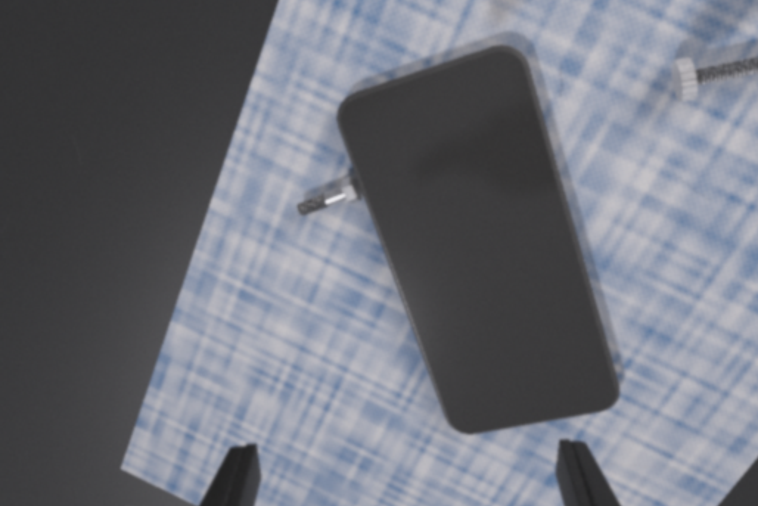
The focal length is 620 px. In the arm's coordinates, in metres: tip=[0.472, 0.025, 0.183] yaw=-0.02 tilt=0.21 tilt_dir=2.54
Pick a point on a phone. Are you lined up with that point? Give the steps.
Phone: pixel (481, 241)
Spot straight below the gripper: (458, 254)
Gap right in the picture ≈ 0.009 m
Gap up in the picture ≈ 0.006 m
Picture right, in the arm's axes = (cos(yaw), sin(yaw)) = (cos(-0.02), sin(-0.02)) = (1.000, -0.020)
Picture up, in the arm's axes = (-sin(yaw), cos(yaw)) = (0.020, 1.000)
Move = gap right × picture right + gap up × picture up = 0.009 × (1.000, -0.020) + 0.006 × (0.020, 1.000) = (0.009, 0.006) m
New position = tip + move = (0.472, 0.025) + (0.009, 0.006) = (0.481, 0.031) m
Distance to move = √(0.009² + 0.006²) = 0.011 m
Lined up (within 0.02 m)? 0.011 < 0.02, so yes
